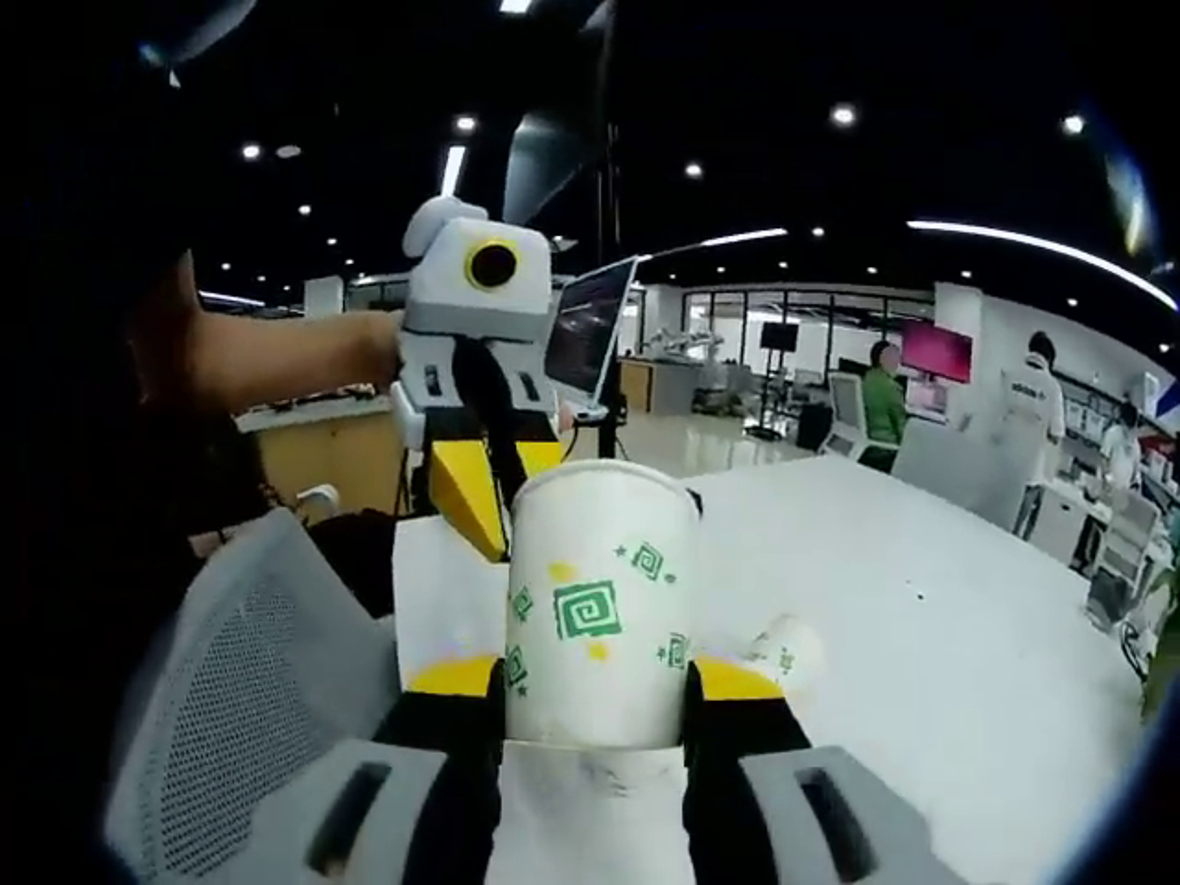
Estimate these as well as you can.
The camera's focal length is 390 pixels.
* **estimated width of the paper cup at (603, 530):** 52 mm.
